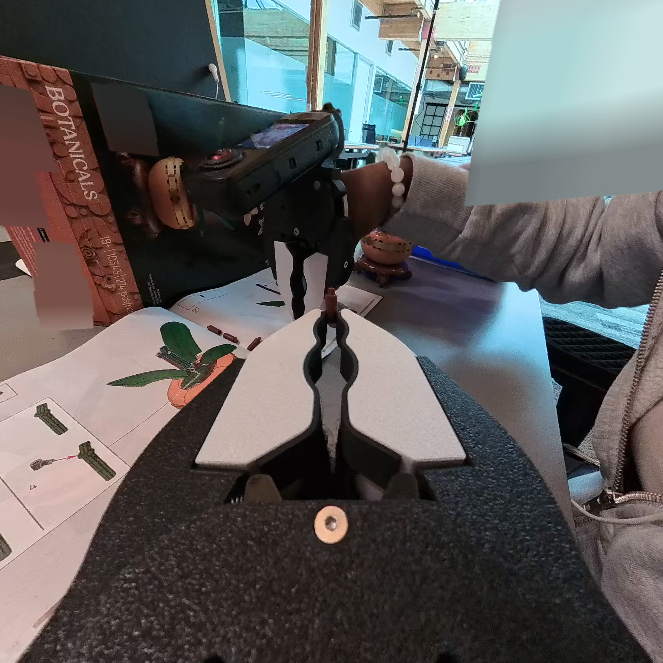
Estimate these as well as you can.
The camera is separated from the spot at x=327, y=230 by 22.2 centimeters.
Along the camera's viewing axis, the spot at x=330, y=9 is 422.5 centimeters out.
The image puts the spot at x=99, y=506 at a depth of 14.8 centimeters.
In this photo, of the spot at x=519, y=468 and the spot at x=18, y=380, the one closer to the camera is the spot at x=519, y=468.
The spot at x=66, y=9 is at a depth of 24.9 centimeters.
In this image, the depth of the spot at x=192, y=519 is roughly 5.4 centimeters.
